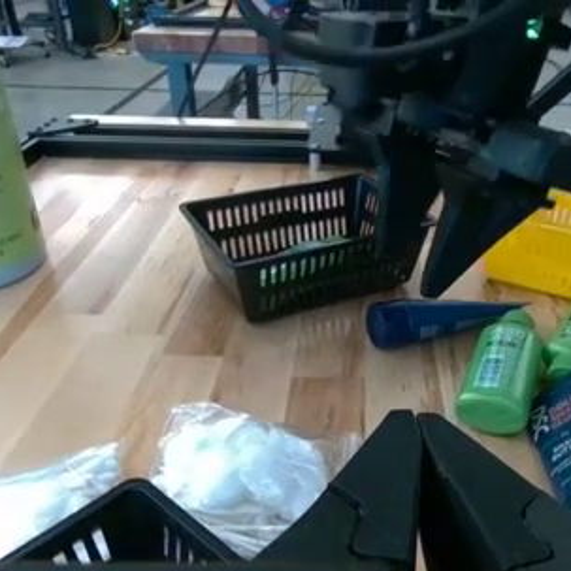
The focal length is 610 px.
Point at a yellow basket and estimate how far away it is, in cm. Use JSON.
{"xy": [562, 255], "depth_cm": 42.9}
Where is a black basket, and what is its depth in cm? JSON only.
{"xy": [130, 526], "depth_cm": 21.7}
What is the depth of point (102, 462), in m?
0.280
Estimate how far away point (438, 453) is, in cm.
8.6
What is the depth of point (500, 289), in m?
0.461
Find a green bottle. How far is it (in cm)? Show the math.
Location: (496, 396)
Opposite edges: (471, 362), (538, 381)
Span in the image = √((538 - 471)² + (381 - 362)²) = 70 px
Actual span ≈ 3.7 cm
Distance = focal length × actual span / span in the image = 610 × 3.7 / 70 = 32.2 cm
